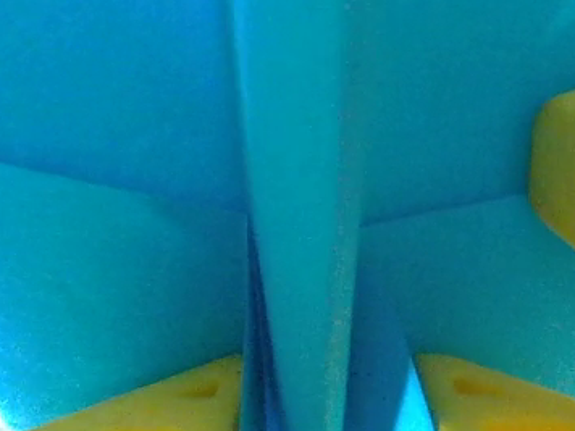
Depth to the surface at (231, 149), please. Report lengths in centimeters. Tell me briefly.

Roughly 8.5 centimeters from the viewpoint.

Any idea how far the surface at (469, 79) is from the surface at (373, 249)? Report lengths in centimeters. Tell me briefly.

2.8 centimeters

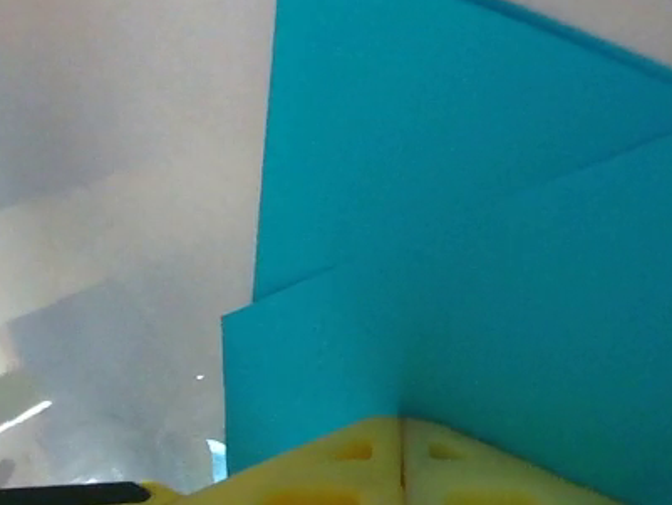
Depth to the surface at (317, 410), please. Report lengths in centimeters. Tell me briefly.

Roughly 10.8 centimeters from the viewpoint.

Any idea how far the surface at (317, 410) is from the surface at (290, 130)? Report lengths in centimeters. Tell me briefly.

4.6 centimeters

